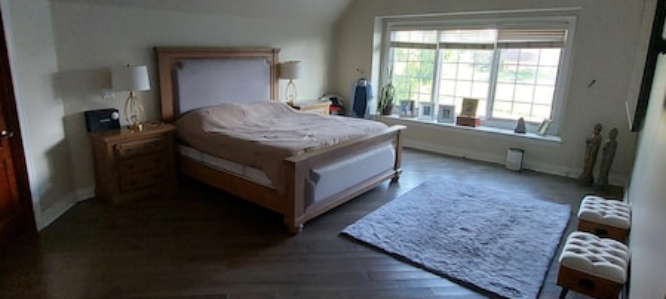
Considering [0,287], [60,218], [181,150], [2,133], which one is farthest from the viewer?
[181,150]

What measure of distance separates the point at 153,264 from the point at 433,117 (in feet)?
14.1

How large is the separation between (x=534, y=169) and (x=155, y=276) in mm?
4364

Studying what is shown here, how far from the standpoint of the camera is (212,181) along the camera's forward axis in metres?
3.52

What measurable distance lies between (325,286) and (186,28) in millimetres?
3110

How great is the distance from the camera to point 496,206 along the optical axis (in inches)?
144

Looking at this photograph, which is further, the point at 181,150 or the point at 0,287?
the point at 181,150

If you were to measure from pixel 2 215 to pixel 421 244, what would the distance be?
121 inches

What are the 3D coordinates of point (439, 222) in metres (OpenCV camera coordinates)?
(0.87, 0.60, 3.30)

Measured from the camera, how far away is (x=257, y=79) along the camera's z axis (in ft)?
15.7

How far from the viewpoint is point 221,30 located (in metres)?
4.35

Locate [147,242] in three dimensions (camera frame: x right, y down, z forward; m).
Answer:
(-1.40, 0.69, 2.77)

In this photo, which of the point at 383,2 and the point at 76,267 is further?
the point at 383,2

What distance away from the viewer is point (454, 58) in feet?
17.6

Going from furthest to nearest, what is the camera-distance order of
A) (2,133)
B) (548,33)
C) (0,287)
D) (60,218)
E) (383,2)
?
(383,2)
(548,33)
(60,218)
(2,133)
(0,287)

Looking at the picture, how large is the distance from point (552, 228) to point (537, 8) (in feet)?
8.40

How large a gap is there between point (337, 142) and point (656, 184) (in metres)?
2.09

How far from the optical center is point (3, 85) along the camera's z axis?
2528mm

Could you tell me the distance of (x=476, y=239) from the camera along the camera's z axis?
304cm

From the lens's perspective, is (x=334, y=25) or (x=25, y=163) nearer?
(x=25, y=163)

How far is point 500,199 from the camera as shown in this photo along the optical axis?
12.6 ft

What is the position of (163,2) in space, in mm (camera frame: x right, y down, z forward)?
(-1707, -1486, 3616)

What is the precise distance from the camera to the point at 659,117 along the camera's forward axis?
2.45m
